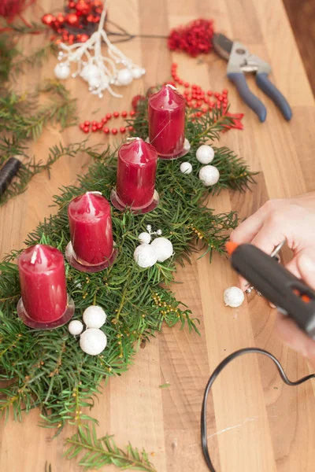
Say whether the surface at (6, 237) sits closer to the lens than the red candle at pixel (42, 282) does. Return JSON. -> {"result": false}
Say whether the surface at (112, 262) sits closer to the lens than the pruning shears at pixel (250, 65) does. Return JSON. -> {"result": true}
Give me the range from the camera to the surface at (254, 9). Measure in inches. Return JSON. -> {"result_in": 53.2}
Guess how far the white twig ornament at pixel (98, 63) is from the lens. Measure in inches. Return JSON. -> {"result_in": 48.2}
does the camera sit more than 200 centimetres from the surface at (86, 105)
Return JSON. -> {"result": false}
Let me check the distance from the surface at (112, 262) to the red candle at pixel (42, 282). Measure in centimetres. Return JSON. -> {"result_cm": 11.0}
